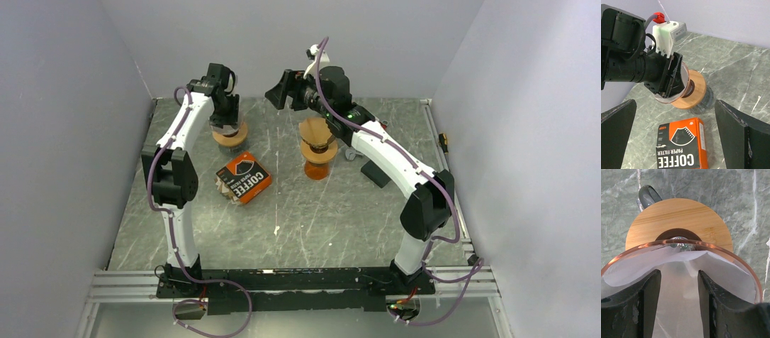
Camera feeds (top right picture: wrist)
The Euclidean distance from the gripper fingertips to the dripper at pixel column 694, row 91 is 27 cm.
